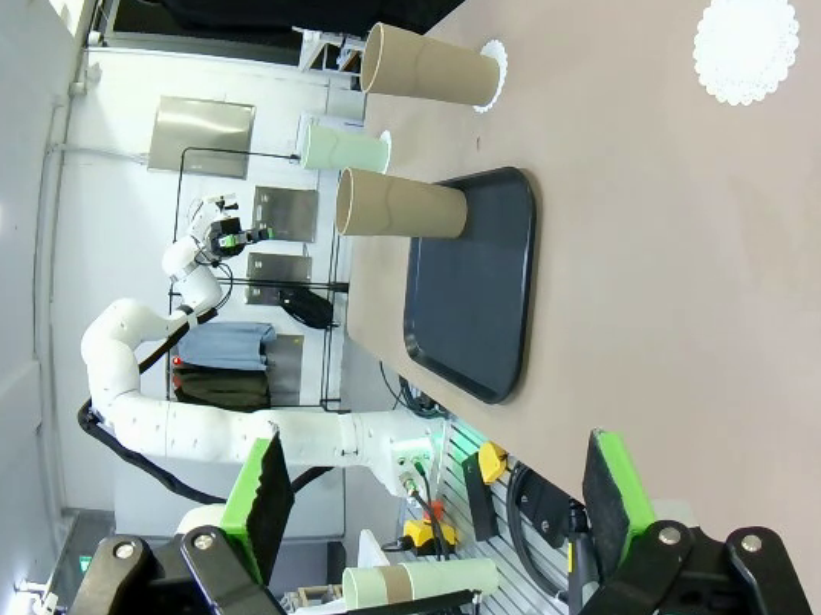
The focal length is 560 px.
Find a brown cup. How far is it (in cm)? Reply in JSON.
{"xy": [376, 202], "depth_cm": 65.0}
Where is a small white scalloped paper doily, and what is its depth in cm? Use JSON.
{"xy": [746, 42], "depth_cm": 31.4}
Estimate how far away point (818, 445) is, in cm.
26.1
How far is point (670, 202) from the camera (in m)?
0.39
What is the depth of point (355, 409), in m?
4.25
